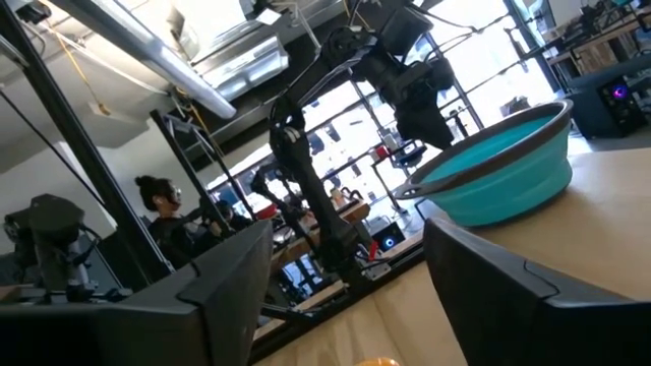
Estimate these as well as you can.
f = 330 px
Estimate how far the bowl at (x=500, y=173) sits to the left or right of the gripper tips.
right 159 millimeters
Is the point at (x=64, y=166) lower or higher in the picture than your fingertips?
higher
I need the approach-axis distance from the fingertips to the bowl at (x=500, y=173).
about 203 millimeters
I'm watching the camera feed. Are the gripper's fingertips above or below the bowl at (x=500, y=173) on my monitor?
below
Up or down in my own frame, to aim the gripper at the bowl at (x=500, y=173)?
down
